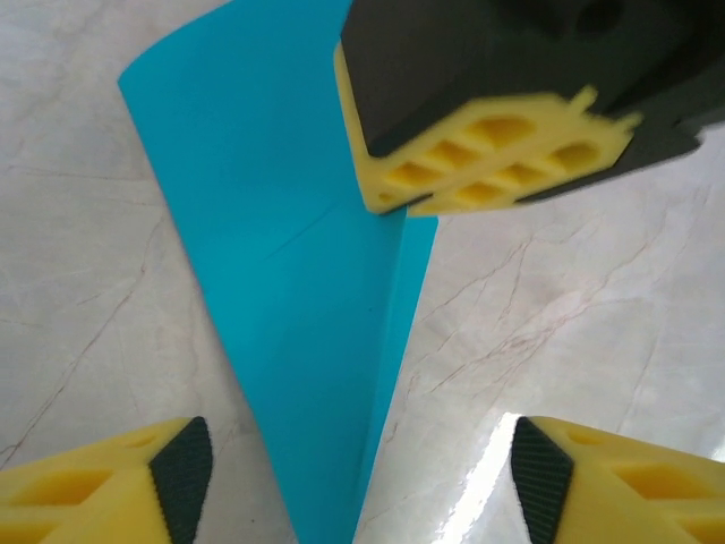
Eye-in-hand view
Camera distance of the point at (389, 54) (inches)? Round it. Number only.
3

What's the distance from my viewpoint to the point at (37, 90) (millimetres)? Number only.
164

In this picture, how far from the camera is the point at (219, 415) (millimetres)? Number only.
140

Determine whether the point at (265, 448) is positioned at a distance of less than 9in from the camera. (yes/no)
yes

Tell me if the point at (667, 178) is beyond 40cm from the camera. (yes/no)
no

